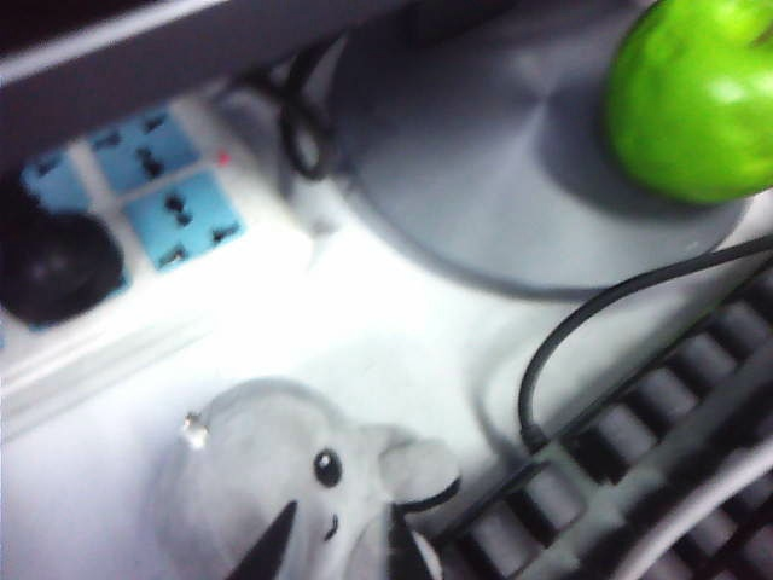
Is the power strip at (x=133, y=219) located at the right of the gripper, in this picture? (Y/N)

N

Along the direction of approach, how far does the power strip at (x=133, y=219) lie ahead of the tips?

Roughly 11.9 centimeters

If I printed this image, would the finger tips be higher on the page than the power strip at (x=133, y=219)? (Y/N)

N

